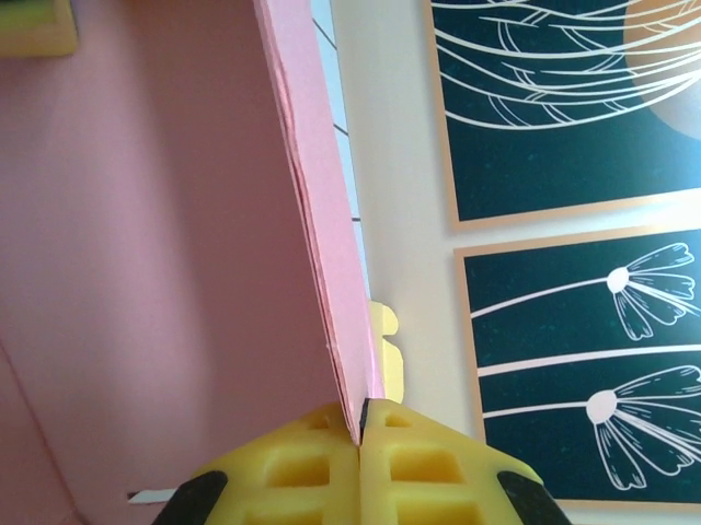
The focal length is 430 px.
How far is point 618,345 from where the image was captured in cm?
48.8

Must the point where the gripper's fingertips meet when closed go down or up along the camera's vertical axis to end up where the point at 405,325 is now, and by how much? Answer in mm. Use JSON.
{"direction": "down", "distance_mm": 40}

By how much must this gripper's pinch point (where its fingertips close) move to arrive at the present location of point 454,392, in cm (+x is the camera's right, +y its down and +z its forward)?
(12.8, 12.3, 44.9)

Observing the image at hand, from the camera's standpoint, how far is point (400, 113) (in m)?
0.53

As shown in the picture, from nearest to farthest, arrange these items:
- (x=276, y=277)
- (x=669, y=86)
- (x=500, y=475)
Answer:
(x=500, y=475) < (x=276, y=277) < (x=669, y=86)

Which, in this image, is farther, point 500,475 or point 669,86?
point 669,86

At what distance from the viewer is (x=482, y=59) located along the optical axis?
0.50 meters

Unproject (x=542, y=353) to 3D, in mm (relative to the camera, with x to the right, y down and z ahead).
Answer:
(228, 103, 510)

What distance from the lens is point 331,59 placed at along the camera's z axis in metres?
0.48

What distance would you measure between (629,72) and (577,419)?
394 millimetres

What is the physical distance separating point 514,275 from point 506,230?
5.4 centimetres

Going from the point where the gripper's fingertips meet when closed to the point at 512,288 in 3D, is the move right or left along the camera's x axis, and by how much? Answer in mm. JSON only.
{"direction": "right", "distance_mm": 190}

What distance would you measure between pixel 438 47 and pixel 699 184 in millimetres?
321

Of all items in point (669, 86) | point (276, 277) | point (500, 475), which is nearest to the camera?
point (500, 475)

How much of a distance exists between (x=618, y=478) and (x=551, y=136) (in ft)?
1.33

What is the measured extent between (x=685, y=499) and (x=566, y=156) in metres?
0.41

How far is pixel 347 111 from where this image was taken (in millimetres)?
537

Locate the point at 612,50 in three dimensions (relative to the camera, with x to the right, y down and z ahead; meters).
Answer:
(0.285, -0.235, 0.464)

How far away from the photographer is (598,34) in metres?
0.47

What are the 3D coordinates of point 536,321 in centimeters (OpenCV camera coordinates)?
(22.0, 6.4, 50.9)

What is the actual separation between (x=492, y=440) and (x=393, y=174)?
352mm

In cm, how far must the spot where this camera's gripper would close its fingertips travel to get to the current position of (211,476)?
3.8

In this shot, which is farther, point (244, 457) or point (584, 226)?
point (584, 226)

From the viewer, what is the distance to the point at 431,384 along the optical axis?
54.8 cm

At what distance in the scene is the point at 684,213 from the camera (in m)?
0.46

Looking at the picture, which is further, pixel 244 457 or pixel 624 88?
pixel 624 88

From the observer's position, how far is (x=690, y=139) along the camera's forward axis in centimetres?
45.3
